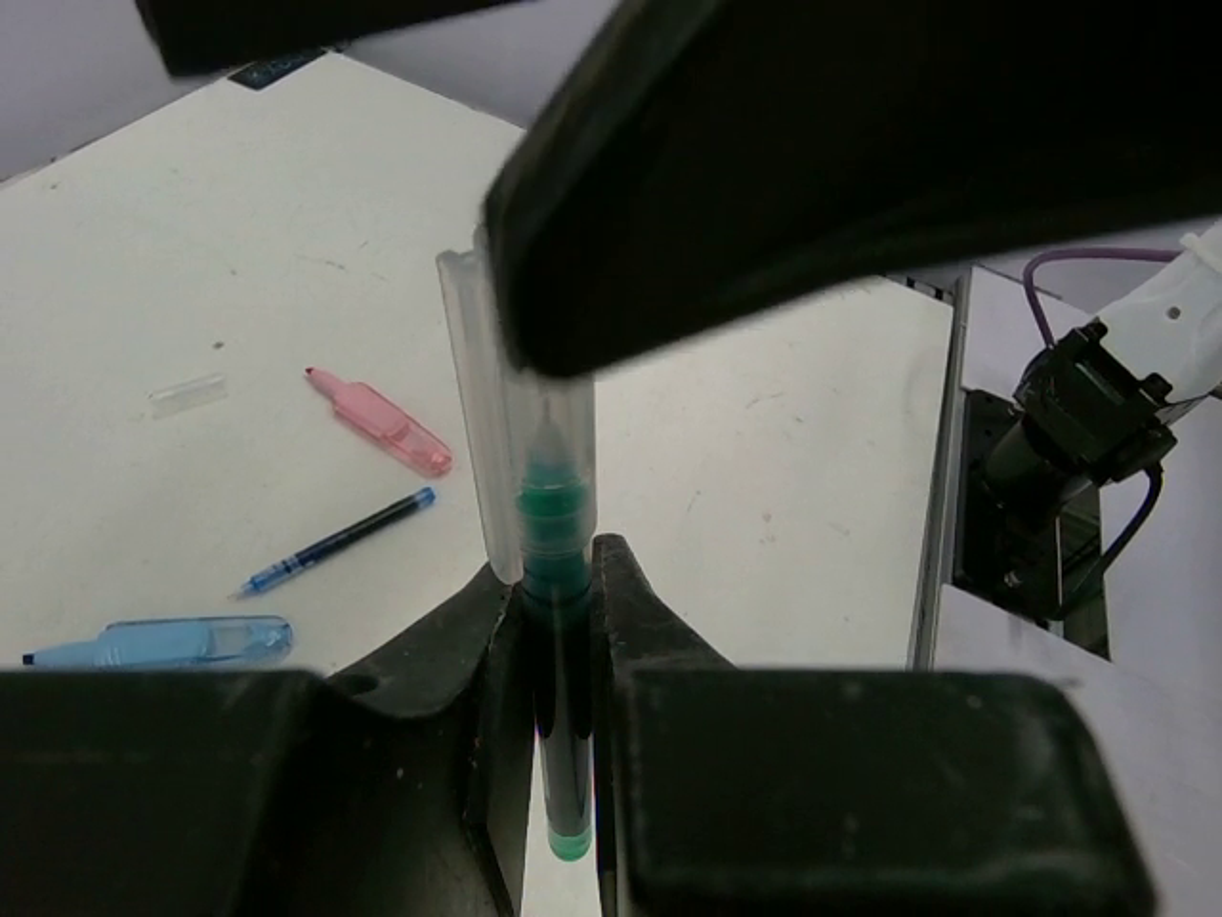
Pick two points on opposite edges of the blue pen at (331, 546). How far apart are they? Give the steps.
Actual size ≈ 12.1 cm
Edges: (233, 596), (434, 494)
Size in the image = √((434 - 233)² + (596 - 494)²) = 225 px
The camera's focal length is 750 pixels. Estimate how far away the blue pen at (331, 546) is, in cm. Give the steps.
Distance = focal length × actual size / size in the image = 750 × 12.1 / 225 = 40.3 cm
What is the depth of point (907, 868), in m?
0.030
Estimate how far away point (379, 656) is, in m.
0.087
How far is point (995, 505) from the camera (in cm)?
53.2
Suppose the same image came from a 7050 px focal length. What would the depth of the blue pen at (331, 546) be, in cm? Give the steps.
Distance = focal length × actual size / size in the image = 7050 × 12.1 / 225 = 379.1 cm
